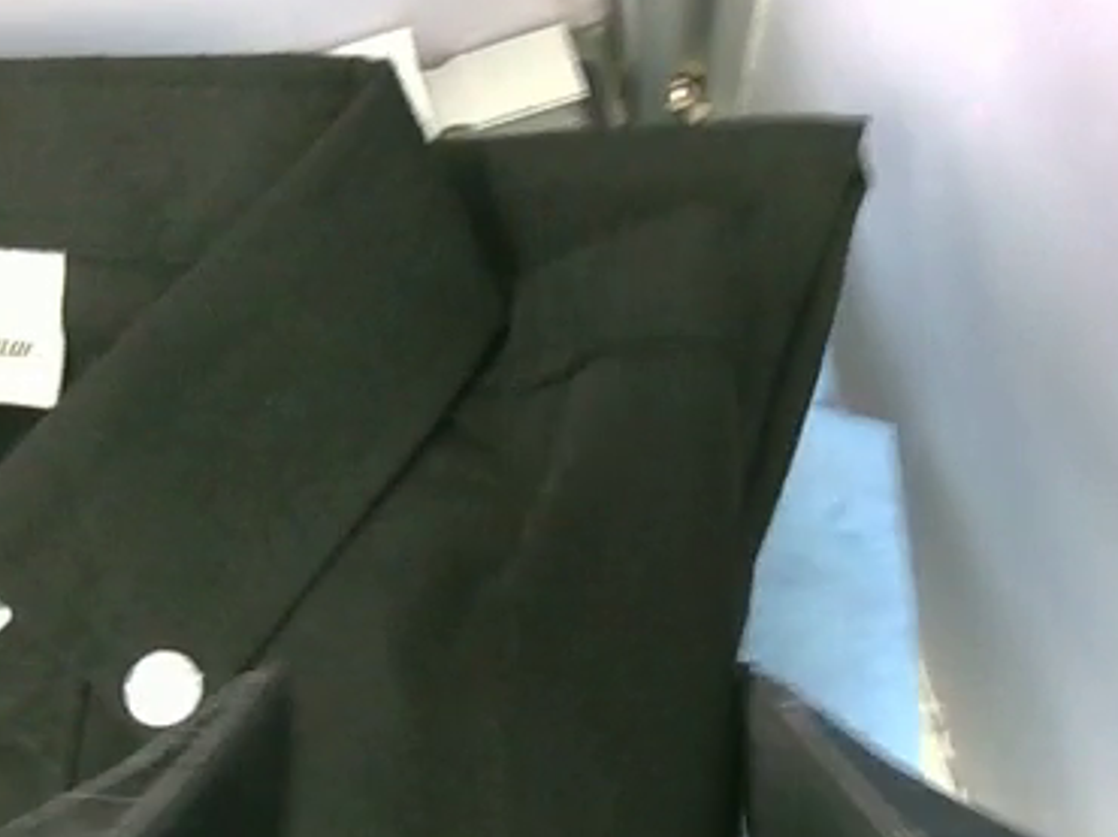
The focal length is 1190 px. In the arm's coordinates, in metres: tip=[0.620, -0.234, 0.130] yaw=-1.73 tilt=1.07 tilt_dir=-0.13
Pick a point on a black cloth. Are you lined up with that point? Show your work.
Black cloth: at (421, 424)
Going straight down, the gripper lands at: (518, 712)
Gap right in the image ≈ -0.016 m
Gap up in the image ≈ 0.046 m
Image right, in the arm's axes = (cos(yaw), sin(yaw)) = (cos(-1.73), sin(-1.73)) = (-0.159, -0.987)
Image up, in the arm's axes = (-sin(yaw), cos(yaw)) = (0.987, -0.159)
Move = gap right × image right + gap up × image up = -0.016 × (-0.159, -0.987) + 0.046 × (0.987, -0.159) = (0.048, 0.008) m
New position = tip + move = (0.620, -0.234) + (0.048, 0.008) = (0.668, -0.226) m
Length of the move = √(0.048² + 0.008²) = 0.049 m
Lined up (within 0.02 m)? 0.049 ≥ 0.02, so no
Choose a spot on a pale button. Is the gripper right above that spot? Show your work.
Pale button: at (164, 681)
Going straight down, the gripper lands at: (518, 712)
Gap right in the image ≈ -0.054 m
Gap up in the image ≈ 0.006 m
Image right, in the arm's axes = (cos(yaw), sin(yaw)) = (cos(-1.73), sin(-1.73)) = (-0.159, -0.987)
Image up, in the arm's axes = (-sin(yaw), cos(yaw)) = (0.987, -0.159)
Move = gap right × image right + gap up × image up = -0.054 × (-0.159, -0.987) + 0.006 × (0.987, -0.159) = (0.015, 0.052) m
New position = tip + move = (0.620, -0.234) + (0.015, 0.052) = (0.635, -0.182) m
Length of the move = √(0.015² + 0.052²) = 0.054 m
Lined up (within 0.02 m)? 0.054 ≥ 0.02, so no
